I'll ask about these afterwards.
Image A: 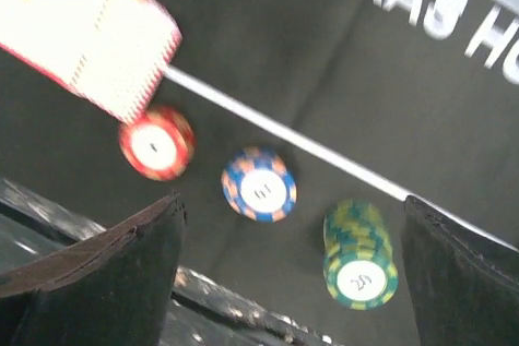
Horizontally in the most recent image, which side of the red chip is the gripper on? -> Right.
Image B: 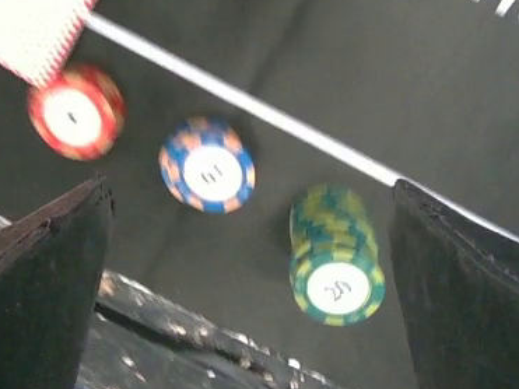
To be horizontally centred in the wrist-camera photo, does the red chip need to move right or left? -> Right.
